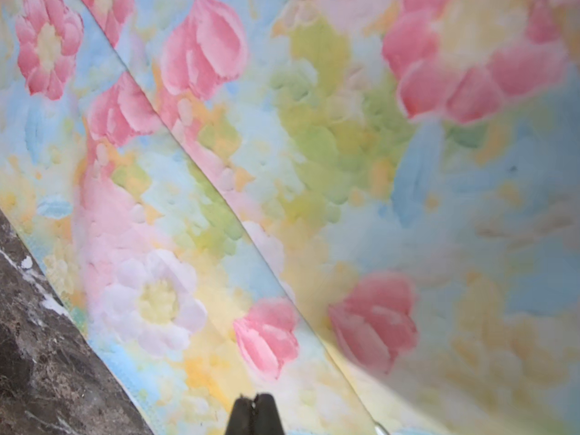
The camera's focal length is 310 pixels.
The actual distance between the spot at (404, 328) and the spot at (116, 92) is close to 6 in.
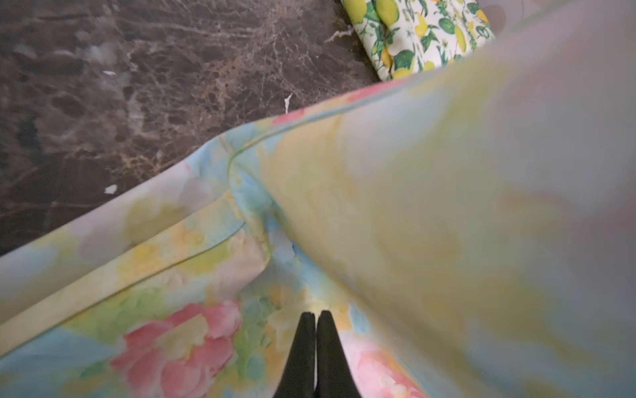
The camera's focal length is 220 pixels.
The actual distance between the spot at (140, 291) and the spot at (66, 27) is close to 4 in.
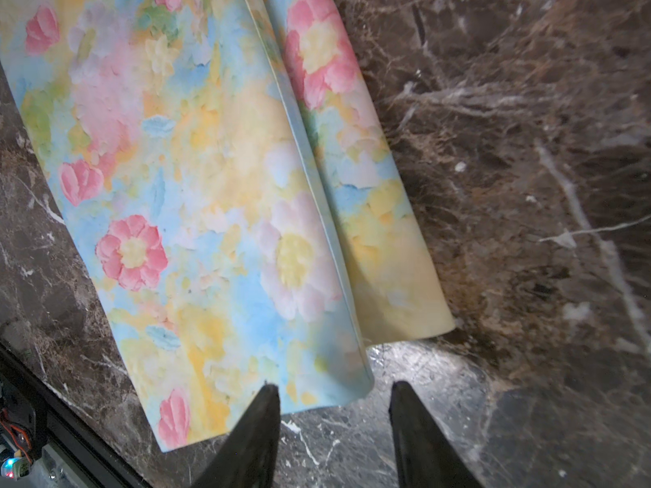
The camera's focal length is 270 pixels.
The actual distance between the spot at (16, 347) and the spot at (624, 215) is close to 21 in.
